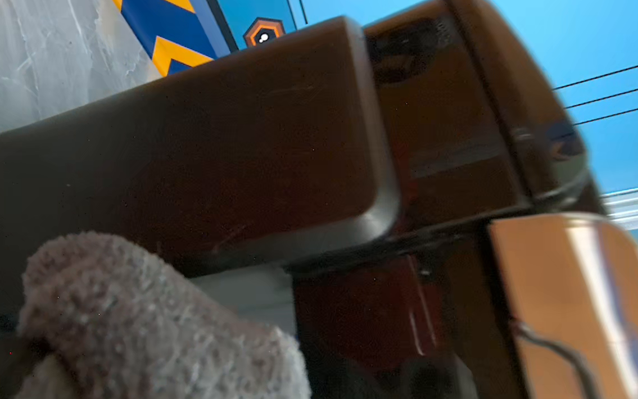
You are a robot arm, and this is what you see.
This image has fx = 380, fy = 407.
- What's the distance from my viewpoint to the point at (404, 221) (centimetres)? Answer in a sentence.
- The distance between the lens and the point at (404, 221) is 11.1 cm.
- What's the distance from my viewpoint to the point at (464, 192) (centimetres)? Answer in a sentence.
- The distance between the lens and the point at (464, 192) is 11.2 cm.
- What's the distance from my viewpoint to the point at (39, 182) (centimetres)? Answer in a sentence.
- The distance between the lens and the point at (39, 182) is 14.1 cm.
